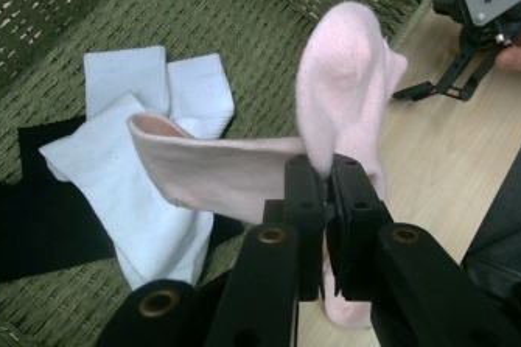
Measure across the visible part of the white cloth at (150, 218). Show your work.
Actual size: about 15.2 cm
Endpoints: (87, 121), (191, 282)
Size in the image = sqrt((191 - 87)^2 + (282 - 121)^2) = 192 px
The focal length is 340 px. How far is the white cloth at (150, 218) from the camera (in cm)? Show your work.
Depth = focal length * actual size / size in the image = 340 * 15.2 / 192 = 26.9 cm
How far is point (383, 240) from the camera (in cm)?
7.0
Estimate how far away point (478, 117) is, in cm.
37.3
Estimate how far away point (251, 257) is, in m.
0.065
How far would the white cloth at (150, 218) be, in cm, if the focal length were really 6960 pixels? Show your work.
Depth = focal length * actual size / size in the image = 6960 * 15.2 / 192 = 551.0 cm
